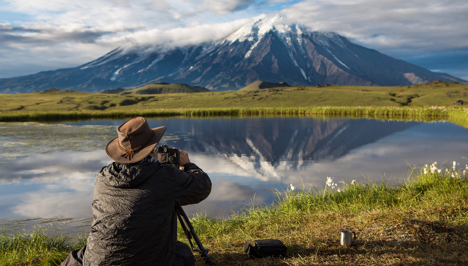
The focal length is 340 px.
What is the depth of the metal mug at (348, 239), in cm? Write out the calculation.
Opposite edges: (347, 230), (347, 246)
True size ≈ 18.9 cm
Apparent size = 246 - 230 = 16 px
Depth = focal length * true size / apparent size = 340 * 18.9 / 16 = 401.6 cm
